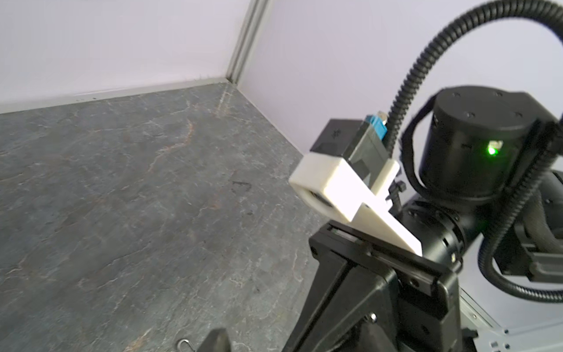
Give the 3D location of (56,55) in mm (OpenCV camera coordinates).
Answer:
(-387, -194, 523)

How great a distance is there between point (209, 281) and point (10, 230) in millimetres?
258

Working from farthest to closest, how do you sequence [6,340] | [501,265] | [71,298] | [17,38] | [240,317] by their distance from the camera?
1. [17,38]
2. [240,317]
3. [71,298]
4. [6,340]
5. [501,265]

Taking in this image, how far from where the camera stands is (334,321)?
0.551ft

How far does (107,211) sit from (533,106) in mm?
512

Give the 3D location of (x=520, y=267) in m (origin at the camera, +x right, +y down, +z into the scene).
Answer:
(0.176, 0.063, 0.212)

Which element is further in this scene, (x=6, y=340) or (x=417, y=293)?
(x=6, y=340)

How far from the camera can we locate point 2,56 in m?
0.469

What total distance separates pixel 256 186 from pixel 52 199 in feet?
1.113

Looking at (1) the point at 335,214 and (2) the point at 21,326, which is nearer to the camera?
(1) the point at 335,214

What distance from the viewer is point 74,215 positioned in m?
0.431

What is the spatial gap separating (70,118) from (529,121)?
0.637 metres

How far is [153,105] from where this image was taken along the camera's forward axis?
652 millimetres

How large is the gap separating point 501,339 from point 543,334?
0.047 metres

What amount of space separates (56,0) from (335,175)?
0.567 m

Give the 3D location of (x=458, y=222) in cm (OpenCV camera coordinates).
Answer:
(12.9, 3.2, 21.2)

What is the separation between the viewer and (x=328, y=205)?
6.51 inches

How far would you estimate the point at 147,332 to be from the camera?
37.7 cm

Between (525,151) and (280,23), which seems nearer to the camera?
(525,151)

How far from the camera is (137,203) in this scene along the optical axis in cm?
48.5

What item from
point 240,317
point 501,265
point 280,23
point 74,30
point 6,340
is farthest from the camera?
point 280,23

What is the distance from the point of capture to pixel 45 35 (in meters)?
0.495

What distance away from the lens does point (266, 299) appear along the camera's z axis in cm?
47.5
